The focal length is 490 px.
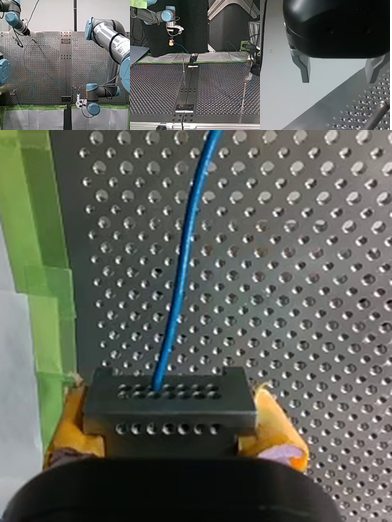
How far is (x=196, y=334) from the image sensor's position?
418 mm

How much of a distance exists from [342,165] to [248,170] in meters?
0.062

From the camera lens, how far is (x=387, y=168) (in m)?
0.343

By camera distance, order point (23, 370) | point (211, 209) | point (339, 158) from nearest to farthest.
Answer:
point (339, 158)
point (211, 209)
point (23, 370)

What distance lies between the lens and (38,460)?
51.4cm

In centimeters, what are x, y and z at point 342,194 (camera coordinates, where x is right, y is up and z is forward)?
(10.1, 9.1, 35.4)

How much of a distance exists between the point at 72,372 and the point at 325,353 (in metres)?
0.225

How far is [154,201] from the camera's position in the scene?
1.203 feet

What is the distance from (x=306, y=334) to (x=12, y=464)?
34.3 cm

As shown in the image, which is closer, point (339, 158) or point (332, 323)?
point (339, 158)

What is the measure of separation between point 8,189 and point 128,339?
154 mm

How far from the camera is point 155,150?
34.9 centimetres

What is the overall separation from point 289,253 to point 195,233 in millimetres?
73

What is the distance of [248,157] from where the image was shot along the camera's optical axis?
13.62 inches

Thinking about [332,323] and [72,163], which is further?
[332,323]

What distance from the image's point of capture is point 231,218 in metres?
0.368

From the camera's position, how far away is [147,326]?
16.50 inches

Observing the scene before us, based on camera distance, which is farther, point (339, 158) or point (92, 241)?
point (92, 241)

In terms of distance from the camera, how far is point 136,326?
16.52 inches

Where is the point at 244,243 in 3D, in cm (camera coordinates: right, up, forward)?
(3.6, 6.2, 37.6)

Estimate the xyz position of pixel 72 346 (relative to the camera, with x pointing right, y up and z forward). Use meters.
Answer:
(-0.111, -0.018, 0.435)

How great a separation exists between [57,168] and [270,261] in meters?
0.173

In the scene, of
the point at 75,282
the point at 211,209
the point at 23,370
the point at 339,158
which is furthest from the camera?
the point at 23,370
